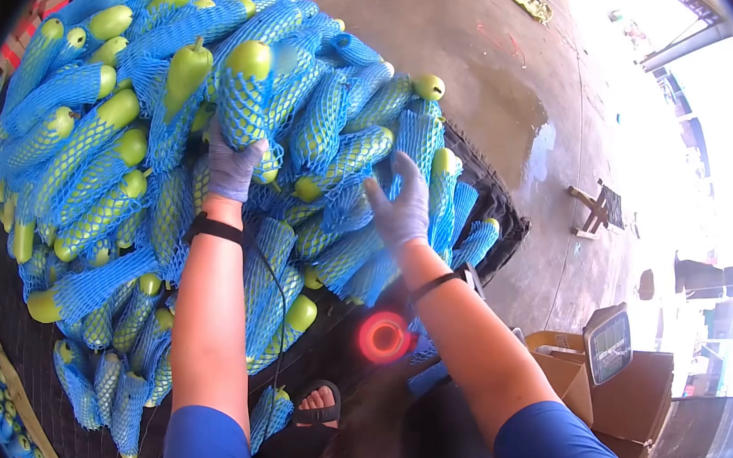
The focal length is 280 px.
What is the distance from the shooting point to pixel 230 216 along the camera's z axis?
347 mm

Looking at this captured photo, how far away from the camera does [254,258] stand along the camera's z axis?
17.59 inches

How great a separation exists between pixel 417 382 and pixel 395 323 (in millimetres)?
177

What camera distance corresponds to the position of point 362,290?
554 millimetres

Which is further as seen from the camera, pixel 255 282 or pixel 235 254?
pixel 255 282

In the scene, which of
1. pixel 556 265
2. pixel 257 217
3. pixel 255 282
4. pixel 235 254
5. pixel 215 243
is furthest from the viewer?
pixel 556 265

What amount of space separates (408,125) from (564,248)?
34.13 inches

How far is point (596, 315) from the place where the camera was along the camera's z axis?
51.0 centimetres

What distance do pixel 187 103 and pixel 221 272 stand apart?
239 millimetres

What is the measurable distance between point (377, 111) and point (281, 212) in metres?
0.303

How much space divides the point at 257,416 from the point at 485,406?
483 mm

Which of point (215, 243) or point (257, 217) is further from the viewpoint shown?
point (257, 217)

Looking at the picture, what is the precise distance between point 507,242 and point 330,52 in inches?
29.47

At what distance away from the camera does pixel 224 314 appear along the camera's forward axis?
12.10 inches

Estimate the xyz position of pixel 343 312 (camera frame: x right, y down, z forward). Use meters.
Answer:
(-0.053, 0.192, 0.619)

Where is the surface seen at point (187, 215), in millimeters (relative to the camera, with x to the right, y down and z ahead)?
(-305, -28, 398)

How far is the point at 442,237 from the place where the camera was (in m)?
0.609

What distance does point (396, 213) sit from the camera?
1.267 feet

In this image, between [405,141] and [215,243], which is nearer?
[215,243]

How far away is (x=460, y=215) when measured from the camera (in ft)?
2.415

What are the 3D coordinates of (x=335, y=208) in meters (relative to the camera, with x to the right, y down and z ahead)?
(-0.050, -0.032, 0.442)

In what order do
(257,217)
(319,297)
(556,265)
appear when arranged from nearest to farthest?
(257,217)
(319,297)
(556,265)

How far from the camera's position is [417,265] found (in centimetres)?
38.6
